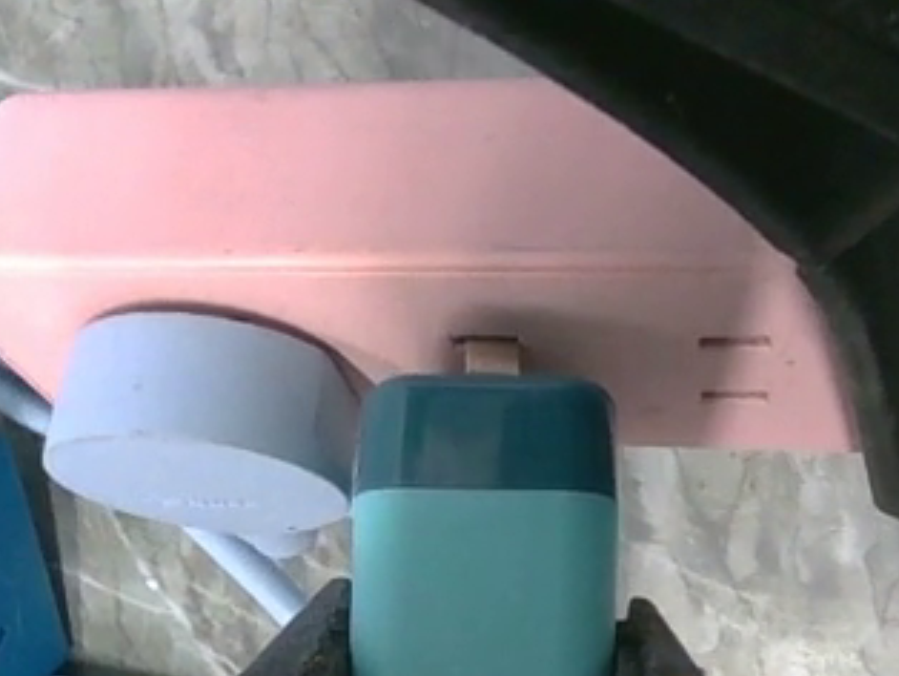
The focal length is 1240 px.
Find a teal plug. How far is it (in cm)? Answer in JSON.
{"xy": [482, 459], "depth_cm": 12.1}
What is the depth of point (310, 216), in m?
0.131
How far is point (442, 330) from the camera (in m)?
0.138
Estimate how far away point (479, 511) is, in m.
0.120
